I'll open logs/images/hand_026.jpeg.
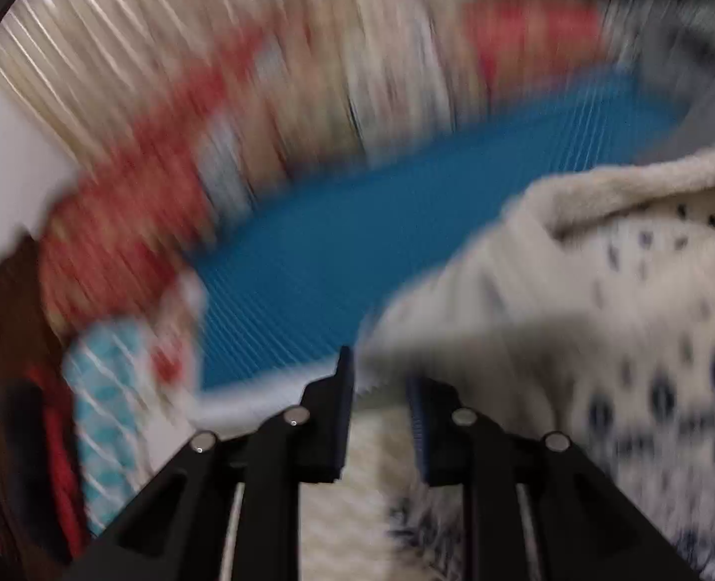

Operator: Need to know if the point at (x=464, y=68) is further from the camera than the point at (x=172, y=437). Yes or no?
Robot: no
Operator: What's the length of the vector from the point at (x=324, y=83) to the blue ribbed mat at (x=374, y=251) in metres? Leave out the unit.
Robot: 0.256
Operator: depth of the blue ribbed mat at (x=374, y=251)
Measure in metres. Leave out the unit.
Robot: 0.345
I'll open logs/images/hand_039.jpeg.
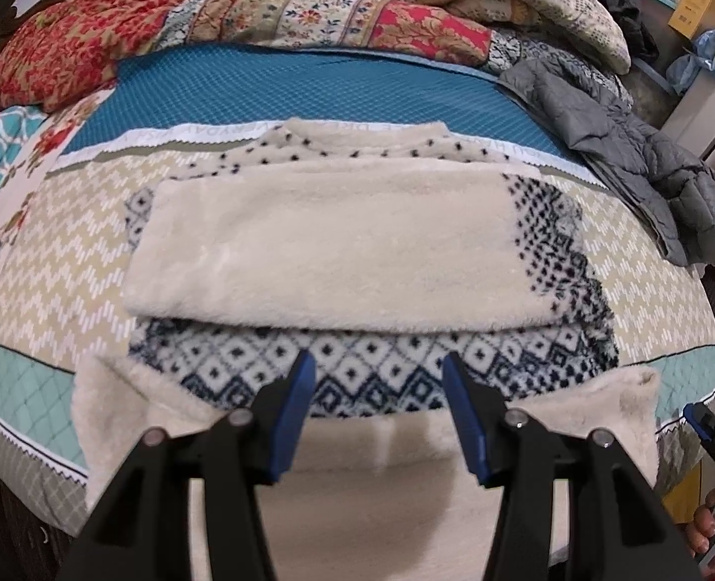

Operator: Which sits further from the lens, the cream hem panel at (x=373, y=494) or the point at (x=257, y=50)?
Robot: point at (x=257, y=50)
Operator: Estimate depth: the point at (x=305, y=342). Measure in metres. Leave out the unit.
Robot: 0.201
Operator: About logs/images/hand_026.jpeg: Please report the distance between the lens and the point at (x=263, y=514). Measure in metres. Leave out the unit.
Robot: 0.048
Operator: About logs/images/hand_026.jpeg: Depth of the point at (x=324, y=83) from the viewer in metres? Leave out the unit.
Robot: 0.359
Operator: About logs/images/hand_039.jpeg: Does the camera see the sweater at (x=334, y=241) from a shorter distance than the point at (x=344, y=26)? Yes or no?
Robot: yes
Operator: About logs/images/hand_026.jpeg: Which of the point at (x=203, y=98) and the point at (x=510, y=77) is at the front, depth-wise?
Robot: point at (x=510, y=77)
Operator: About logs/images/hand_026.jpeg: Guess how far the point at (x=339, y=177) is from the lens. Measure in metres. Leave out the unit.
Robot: 0.422
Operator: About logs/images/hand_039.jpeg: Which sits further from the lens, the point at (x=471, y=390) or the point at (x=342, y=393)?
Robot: point at (x=342, y=393)
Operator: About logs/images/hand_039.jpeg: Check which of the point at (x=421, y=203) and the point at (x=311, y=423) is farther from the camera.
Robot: point at (x=421, y=203)
